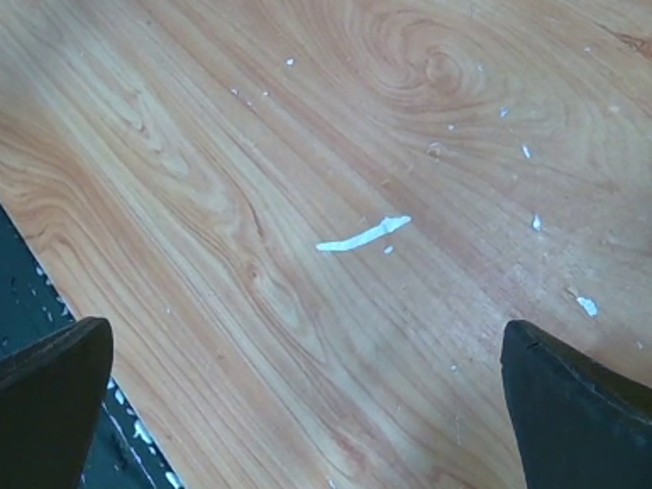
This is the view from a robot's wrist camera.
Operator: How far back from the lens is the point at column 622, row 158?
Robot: Looking through the camera, the point at column 622, row 158 is about 172mm away.
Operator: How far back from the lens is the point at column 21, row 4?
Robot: Looking through the camera, the point at column 21, row 4 is about 342mm away.
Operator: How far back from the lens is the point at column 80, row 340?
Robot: Looking through the camera, the point at column 80, row 340 is about 135mm away.
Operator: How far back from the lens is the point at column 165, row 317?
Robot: Looking through the camera, the point at column 165, row 317 is about 250mm away.
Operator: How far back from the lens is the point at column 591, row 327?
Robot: Looking through the camera, the point at column 591, row 327 is about 169mm away.
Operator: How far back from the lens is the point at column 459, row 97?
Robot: Looking through the camera, the point at column 459, row 97 is about 200mm away.
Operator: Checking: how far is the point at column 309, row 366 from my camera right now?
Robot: In this image, the depth of the point at column 309, row 366 is roughly 213mm.
